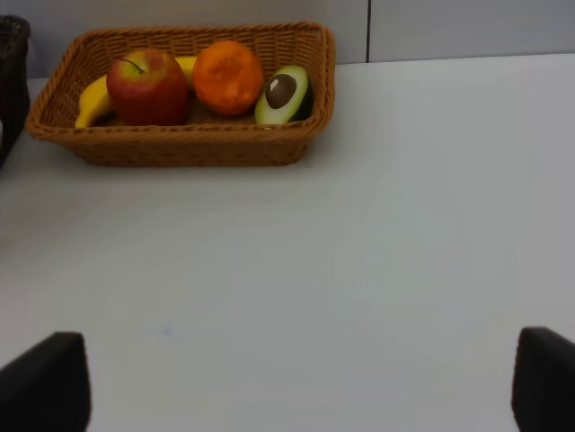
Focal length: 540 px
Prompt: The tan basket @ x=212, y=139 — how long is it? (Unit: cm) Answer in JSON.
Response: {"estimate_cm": 29.1}

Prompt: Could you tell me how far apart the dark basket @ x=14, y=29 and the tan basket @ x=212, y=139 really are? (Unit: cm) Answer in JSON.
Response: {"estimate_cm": 26.1}

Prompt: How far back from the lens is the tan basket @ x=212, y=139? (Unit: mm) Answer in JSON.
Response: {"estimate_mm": 490}

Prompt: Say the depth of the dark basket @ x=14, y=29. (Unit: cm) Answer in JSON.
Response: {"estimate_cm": 56.8}

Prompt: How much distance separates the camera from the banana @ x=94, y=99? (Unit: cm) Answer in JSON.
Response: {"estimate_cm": 55.8}

